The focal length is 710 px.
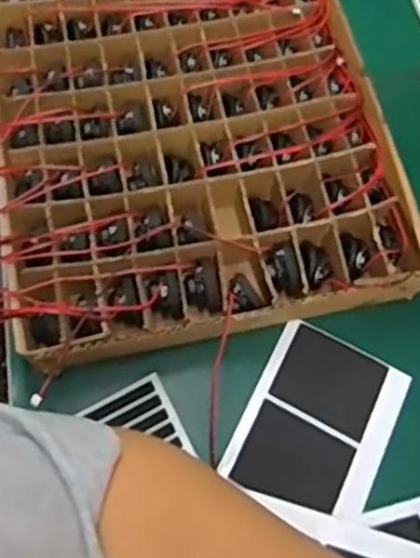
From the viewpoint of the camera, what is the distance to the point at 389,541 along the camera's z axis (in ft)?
1.39

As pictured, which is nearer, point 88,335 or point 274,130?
point 88,335

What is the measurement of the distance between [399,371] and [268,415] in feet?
0.28

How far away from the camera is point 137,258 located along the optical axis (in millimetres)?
430

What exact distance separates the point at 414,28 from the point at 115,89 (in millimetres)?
250

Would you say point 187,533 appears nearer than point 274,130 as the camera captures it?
Yes

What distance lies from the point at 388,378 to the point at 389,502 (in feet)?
0.23

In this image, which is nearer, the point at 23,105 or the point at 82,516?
the point at 82,516

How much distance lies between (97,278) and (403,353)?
197 millimetres

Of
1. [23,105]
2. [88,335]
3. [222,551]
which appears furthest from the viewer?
[23,105]

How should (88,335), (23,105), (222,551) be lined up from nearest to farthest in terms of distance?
(222,551) < (88,335) < (23,105)

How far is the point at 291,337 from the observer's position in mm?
459

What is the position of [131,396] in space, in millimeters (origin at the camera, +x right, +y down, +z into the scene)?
(-47, 68, 441)

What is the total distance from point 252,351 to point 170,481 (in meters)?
0.15

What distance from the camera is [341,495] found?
16.87 inches

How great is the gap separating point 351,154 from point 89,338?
0.666ft

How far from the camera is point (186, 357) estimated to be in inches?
17.82

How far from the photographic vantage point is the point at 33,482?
11.91 inches

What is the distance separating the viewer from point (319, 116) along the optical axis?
1.524 ft

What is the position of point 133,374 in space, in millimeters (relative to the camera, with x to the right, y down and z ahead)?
(-47, 56, 447)

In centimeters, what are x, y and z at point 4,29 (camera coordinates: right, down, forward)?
(-15.4, -18.6, 50.2)

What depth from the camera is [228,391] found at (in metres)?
0.45

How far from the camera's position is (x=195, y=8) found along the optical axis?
499 millimetres
